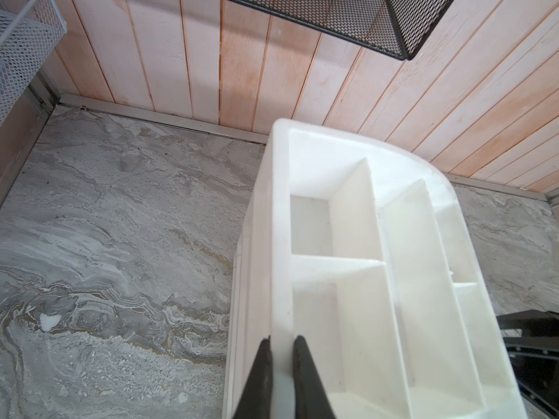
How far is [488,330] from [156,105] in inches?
20.66

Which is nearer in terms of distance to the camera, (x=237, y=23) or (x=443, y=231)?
(x=443, y=231)

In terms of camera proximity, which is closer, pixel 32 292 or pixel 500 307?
pixel 32 292

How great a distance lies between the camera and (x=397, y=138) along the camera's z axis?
48.6 centimetres

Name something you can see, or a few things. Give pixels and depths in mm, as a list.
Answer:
- white organiser (352,152): 165 mm

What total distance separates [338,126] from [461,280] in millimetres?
356

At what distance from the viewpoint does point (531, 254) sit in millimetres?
507

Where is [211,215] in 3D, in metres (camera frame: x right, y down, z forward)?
(-0.108, 0.010, 0.373)

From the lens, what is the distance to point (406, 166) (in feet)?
0.581

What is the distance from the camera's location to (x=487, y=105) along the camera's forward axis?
41.8 centimetres

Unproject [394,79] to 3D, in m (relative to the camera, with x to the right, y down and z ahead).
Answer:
(0.189, -0.199, 0.385)

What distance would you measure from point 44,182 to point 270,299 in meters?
0.415

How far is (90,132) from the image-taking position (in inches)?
15.09

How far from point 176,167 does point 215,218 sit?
0.108 metres

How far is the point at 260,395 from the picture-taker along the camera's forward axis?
0.212 ft

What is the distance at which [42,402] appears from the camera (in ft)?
0.816

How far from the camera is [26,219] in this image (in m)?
0.314

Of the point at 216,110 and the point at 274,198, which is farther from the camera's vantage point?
the point at 216,110
